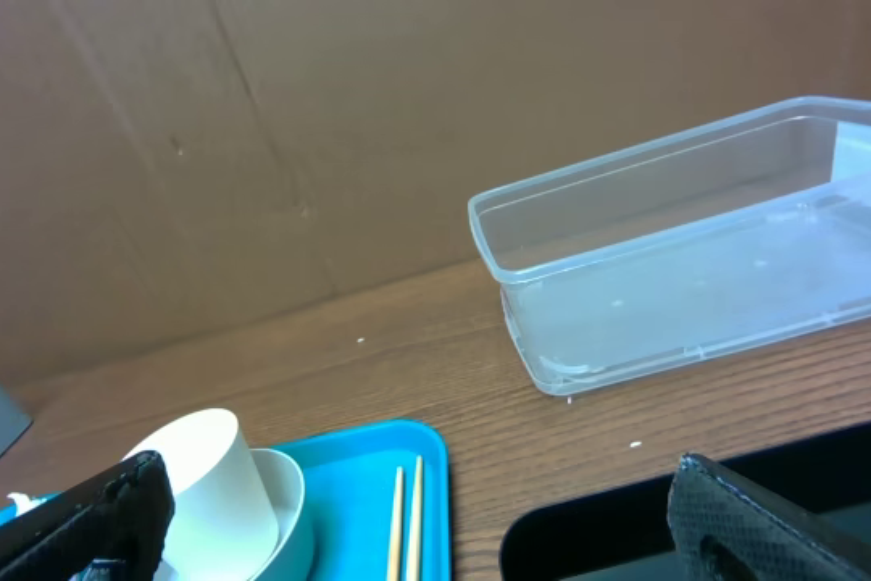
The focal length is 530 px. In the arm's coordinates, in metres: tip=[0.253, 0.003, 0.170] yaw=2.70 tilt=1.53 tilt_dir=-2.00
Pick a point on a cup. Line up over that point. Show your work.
Cup: at (223, 530)
Going straight down, the gripper lands: below the picture
Offset right in the picture ~ -0.149 m
Offset up in the picture ~ 0.120 m
Picture right, in the arm's axes = (cos(yaw), sin(yaw)) = (cos(2.70), sin(2.70)) = (-0.904, 0.427)
Picture up, in the arm's axes = (-sin(yaw), cos(yaw)) = (-0.427, -0.904)
Move = offset right * picture right + offset up * picture up = -0.149 * (-0.904, 0.427) + 0.120 * (-0.427, -0.904) = (0.083, -0.172) m
Goal = tip + move = (0.253, 0.003) + (0.083, -0.172) = (0.336, -0.169) m
Length of the move = sqrt(0.083**2 + (-0.172)**2) = 0.191 m
Already lined up (within 0.02 m)? 0.191 >= 0.02, so no
